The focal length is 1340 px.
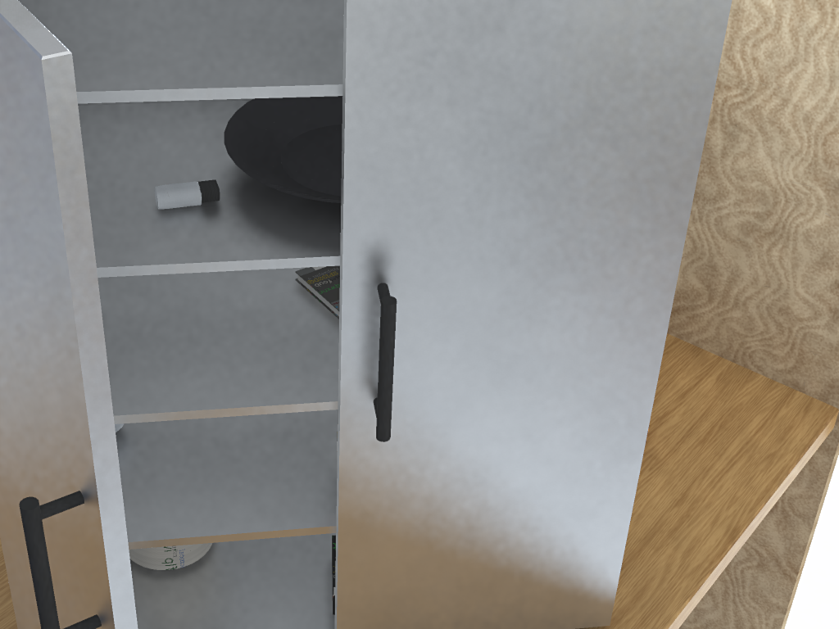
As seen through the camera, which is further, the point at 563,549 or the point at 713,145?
the point at 713,145

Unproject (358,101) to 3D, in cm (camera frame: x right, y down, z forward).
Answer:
(-3.9, -13.7, 86.4)

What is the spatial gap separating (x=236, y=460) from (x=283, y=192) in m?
0.272

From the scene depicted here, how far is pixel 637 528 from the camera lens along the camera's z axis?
1.323 meters

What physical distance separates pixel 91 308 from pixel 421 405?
40.0cm

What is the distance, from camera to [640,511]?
134.3 cm

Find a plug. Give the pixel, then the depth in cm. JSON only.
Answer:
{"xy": [186, 194], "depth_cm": 98.4}

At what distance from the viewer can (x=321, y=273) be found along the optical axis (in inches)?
45.33

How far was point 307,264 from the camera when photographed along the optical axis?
0.950m

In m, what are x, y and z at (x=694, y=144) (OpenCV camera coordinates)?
(0.190, -0.117, 0.924)

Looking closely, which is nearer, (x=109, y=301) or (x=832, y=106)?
(x=109, y=301)

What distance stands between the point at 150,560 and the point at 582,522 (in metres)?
0.398

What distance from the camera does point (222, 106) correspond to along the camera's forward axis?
112.5cm

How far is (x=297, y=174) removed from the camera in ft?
3.385

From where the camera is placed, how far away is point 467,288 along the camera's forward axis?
3.170 feet

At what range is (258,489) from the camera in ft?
3.737

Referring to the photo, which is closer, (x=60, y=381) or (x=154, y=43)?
(x=60, y=381)

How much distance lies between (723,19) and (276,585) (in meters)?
0.657
